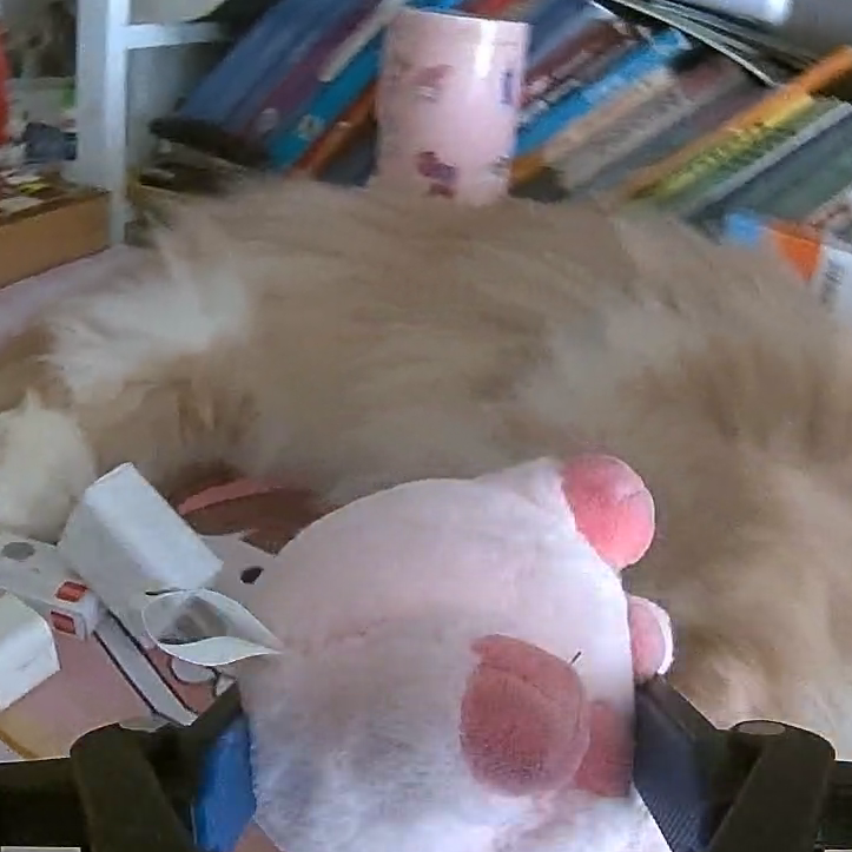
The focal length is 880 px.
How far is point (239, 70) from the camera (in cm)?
63.0
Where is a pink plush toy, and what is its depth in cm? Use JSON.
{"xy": [470, 638], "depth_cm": 11.1}
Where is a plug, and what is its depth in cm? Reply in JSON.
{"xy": [5, 655], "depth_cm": 25.3}
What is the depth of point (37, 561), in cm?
30.4
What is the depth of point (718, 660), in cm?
19.7
